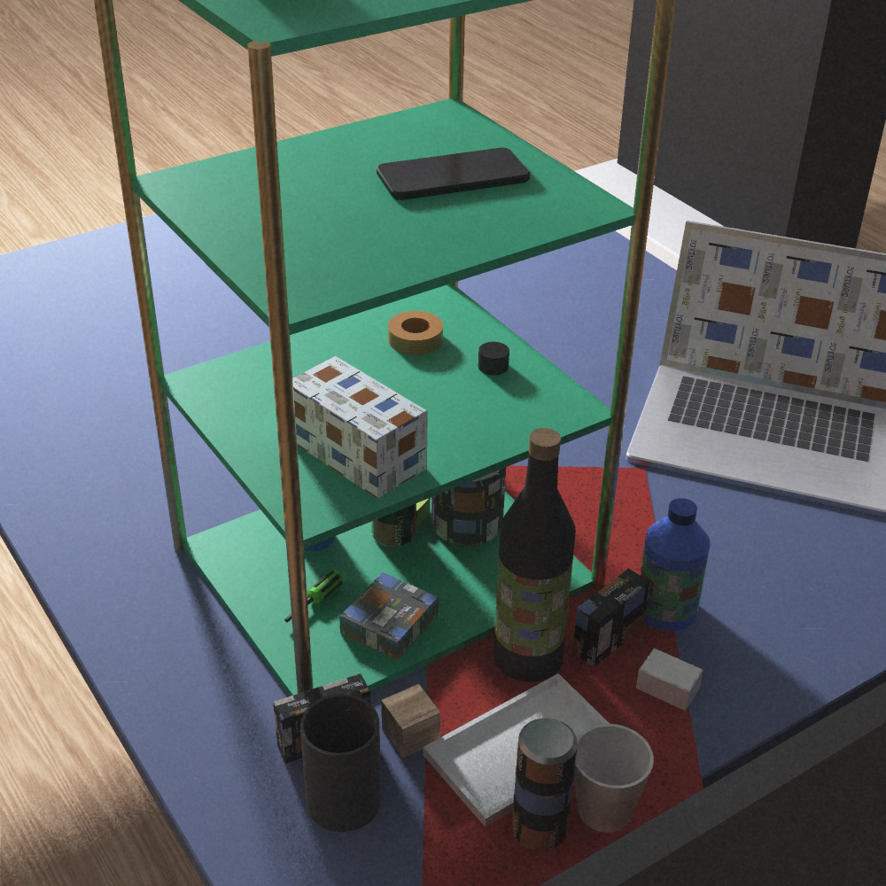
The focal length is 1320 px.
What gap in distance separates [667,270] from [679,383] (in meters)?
0.335

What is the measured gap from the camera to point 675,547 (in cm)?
141.1

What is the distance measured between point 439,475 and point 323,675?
0.883 ft

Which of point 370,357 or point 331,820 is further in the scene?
point 370,357

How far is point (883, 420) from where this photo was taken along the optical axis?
178.0 centimetres

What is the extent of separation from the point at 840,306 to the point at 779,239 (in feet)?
0.404

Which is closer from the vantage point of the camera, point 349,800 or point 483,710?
point 349,800

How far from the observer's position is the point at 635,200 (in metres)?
1.228

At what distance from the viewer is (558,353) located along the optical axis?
1920 mm

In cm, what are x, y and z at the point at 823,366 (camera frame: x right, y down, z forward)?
(52.3, -10.5, 181.0)

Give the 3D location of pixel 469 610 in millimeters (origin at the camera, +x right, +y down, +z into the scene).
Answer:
(29, 189, 1481)

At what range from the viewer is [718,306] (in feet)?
6.009

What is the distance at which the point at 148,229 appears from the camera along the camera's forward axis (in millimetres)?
2199

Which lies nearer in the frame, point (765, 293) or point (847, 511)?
point (847, 511)

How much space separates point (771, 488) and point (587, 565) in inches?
11.04

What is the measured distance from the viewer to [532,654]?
4.545ft

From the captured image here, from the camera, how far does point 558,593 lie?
4.402 ft
